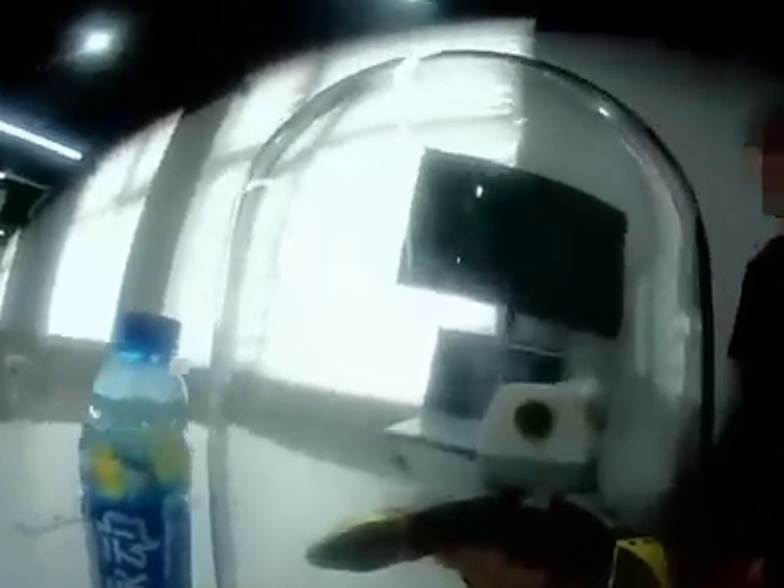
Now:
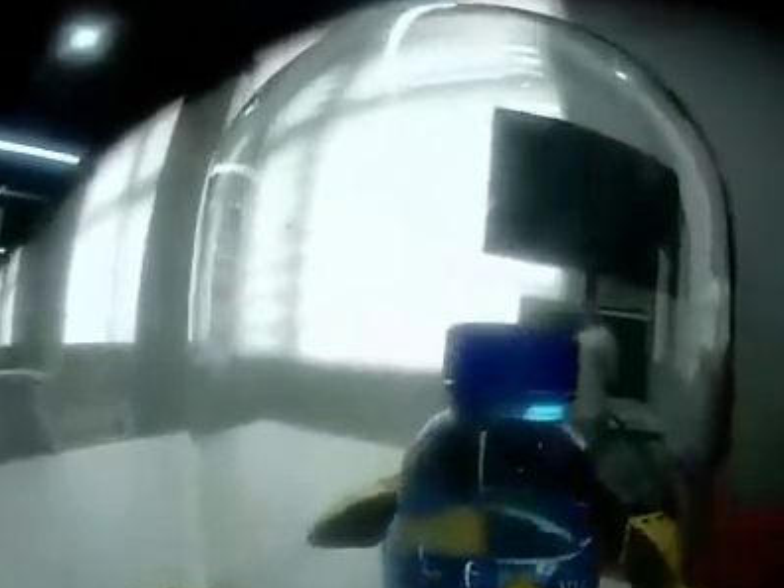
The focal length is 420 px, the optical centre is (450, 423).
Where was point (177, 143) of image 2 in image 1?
[171, 152]
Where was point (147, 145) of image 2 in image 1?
[145, 150]
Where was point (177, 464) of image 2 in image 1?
hidden
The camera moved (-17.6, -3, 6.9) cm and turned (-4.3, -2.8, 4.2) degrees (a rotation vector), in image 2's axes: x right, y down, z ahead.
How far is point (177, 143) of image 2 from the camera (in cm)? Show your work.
In image 1: (171, 152)
Lens distortion: too large to triangulate
Depth by eye: about 193.7 cm
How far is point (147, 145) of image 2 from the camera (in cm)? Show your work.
In image 1: (145, 150)
Lens distortion: too large to triangulate
Depth by eye: about 202.7 cm
